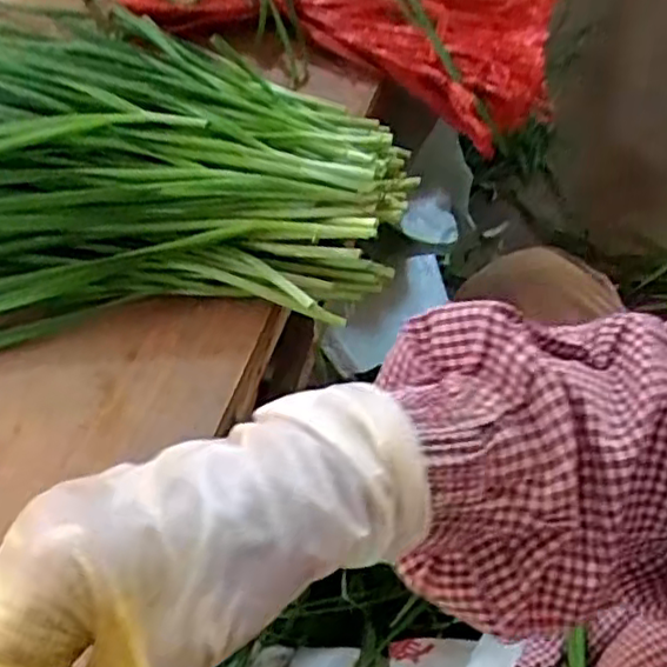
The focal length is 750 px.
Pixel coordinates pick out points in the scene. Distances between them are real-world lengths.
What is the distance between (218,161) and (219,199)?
21mm

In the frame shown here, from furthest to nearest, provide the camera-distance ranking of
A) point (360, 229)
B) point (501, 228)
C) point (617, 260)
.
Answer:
point (501, 228)
point (617, 260)
point (360, 229)

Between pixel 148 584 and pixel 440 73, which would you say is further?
pixel 440 73

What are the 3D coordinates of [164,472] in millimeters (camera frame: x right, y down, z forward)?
(-47, 38, 208)

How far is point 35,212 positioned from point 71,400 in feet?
0.35

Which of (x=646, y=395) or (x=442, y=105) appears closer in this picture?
(x=646, y=395)

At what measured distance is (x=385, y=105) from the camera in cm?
55.1

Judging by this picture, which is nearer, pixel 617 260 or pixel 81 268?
pixel 81 268

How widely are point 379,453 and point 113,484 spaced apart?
7.4 centimetres

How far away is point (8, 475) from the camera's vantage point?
0.39 metres

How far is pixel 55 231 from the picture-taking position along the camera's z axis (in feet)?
1.39

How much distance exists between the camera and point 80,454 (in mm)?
392

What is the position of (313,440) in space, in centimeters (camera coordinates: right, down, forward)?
(-0.6, 3.1, 22.3)

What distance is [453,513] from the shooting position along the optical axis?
0.777 feet

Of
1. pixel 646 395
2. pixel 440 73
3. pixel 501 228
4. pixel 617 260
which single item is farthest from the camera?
pixel 501 228

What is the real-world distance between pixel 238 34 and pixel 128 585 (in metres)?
0.45

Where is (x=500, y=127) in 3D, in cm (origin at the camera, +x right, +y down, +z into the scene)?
(11.8, -14.5, 52.8)

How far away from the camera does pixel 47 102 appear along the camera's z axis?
0.44 m

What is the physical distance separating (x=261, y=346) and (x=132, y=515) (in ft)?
0.79

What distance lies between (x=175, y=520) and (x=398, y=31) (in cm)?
41.0

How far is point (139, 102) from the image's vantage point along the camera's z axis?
425mm

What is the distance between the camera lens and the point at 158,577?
0.613 ft

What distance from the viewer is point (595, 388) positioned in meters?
0.27
